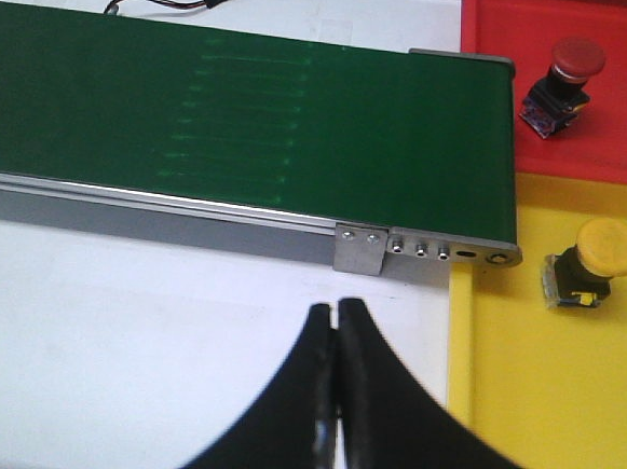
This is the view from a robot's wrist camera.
move to the red button near (578, 56) in tool frame (cm):
17.7 to the right / 3.2 up / 29.5 forward
in-hand camera vertical offset from the gripper's centerline to the yellow tray near (562, 387) (cm):
15.9 down
gripper advance to level with the yellow button near (610, 247) (cm):
18.0
the yellow tray near (562, 387) depth (cm):
33.8
